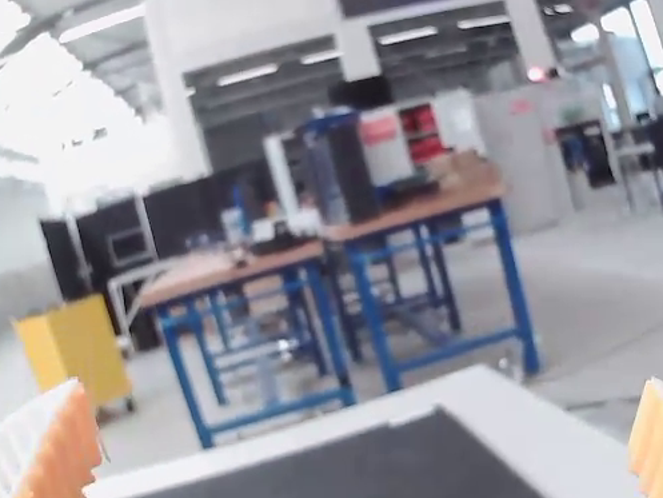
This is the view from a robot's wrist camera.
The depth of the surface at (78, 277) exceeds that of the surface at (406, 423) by four hundred seventy-nine centimetres.
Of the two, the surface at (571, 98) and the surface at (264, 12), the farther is the surface at (571, 98).
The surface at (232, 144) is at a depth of six hundred forty-five centimetres.
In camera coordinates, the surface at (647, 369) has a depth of two hundred ninety-one centimetres.
